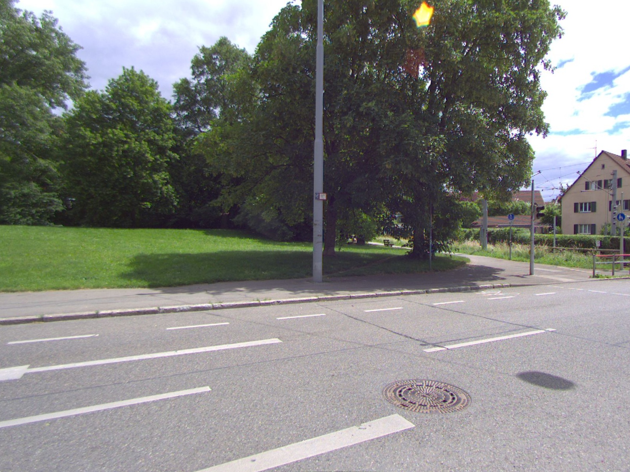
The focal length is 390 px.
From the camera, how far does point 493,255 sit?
25261 mm

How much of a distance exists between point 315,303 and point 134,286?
4991mm

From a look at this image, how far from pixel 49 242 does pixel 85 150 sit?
54.8 feet

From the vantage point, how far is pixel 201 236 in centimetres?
3023

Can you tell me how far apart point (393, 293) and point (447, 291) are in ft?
5.13

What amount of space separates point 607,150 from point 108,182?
58695 millimetres

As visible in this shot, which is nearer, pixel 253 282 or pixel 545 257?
pixel 253 282

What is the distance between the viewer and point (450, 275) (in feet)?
45.5

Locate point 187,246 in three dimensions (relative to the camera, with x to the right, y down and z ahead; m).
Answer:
(-6.87, 0.54, 21.57)

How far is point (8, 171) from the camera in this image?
4141 centimetres

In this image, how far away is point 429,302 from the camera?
8963mm

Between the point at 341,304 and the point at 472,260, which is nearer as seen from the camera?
the point at 341,304

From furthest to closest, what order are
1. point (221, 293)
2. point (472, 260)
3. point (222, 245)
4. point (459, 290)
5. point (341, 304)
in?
point (222, 245), point (472, 260), point (459, 290), point (221, 293), point (341, 304)

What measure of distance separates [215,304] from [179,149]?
3246 centimetres

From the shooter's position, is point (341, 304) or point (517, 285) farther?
point (517, 285)

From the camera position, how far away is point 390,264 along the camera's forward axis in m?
16.0

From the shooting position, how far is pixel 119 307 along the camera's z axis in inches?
306

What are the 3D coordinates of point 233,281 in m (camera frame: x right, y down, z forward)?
(-2.34, 1.26, 11.35)

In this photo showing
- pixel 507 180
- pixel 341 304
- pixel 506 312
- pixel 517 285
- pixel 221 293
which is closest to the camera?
pixel 506 312

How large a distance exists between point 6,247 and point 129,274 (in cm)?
876

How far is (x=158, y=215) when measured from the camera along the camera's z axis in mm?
46376

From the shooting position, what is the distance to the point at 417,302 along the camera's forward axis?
8888 millimetres

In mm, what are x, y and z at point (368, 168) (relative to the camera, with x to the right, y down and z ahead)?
(2015, -2448, 14495)
